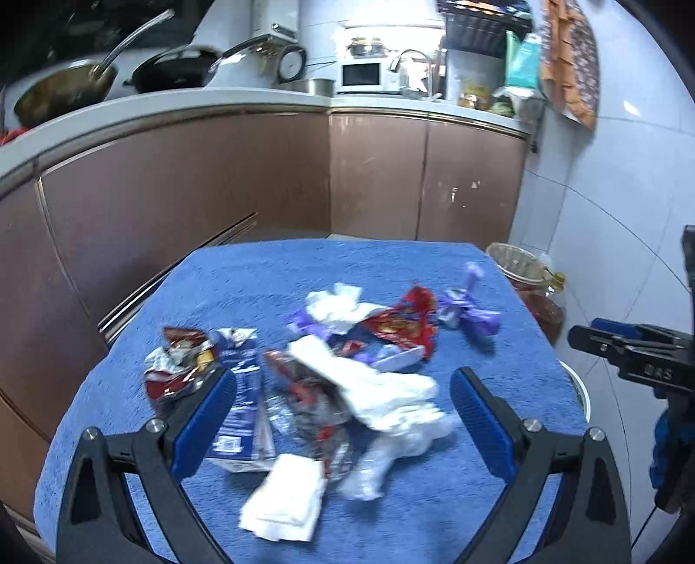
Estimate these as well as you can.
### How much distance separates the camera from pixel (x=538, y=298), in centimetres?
72.4 centimetres or so.

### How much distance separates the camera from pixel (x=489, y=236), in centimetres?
111.8 centimetres or so.

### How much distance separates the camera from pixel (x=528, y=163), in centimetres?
82.1 centimetres or so.

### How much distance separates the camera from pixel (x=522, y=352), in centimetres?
26.4 centimetres or so.

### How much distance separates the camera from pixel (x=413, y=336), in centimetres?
27.8 centimetres or so.

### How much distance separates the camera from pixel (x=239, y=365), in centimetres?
21.0 centimetres or so.

